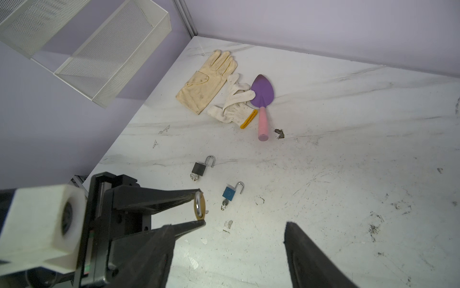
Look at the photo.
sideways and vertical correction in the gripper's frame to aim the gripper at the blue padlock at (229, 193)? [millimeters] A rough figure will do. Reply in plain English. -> The alignment correction needed for the blue padlock at (229, 193) in the gripper's frame is 8 mm right and 199 mm down.
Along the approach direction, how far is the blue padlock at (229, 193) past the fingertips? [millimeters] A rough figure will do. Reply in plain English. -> Measured along the approach axis, the fingertips are short of the blue padlock at (229, 193) by 233 mm.
